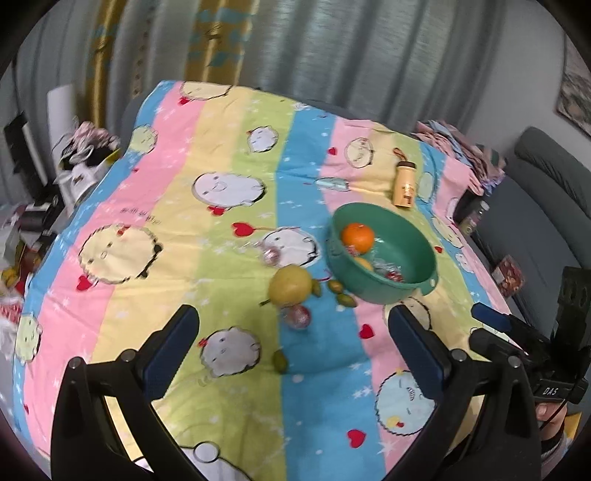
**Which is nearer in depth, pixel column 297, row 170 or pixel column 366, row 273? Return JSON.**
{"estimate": "pixel column 366, row 273"}

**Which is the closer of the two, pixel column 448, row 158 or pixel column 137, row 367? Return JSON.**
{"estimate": "pixel column 137, row 367"}

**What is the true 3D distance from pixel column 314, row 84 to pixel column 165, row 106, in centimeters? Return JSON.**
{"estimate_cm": 65.7}

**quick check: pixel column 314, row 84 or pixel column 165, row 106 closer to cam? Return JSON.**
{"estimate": "pixel column 165, row 106"}

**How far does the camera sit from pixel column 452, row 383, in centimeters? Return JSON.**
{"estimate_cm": 4.9}

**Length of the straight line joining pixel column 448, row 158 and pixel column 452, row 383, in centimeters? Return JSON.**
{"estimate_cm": 87.7}

